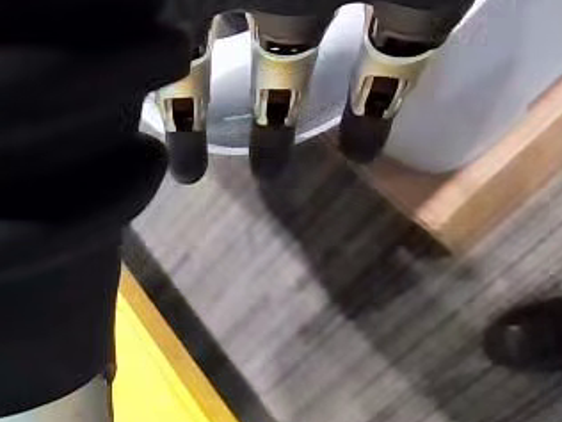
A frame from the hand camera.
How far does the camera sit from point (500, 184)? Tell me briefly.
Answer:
It's about 45.2 centimeters away.
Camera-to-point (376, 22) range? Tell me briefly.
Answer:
Roughly 12.1 centimeters from the viewpoint.
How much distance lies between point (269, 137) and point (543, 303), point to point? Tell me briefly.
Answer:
About 48.4 centimeters apart.
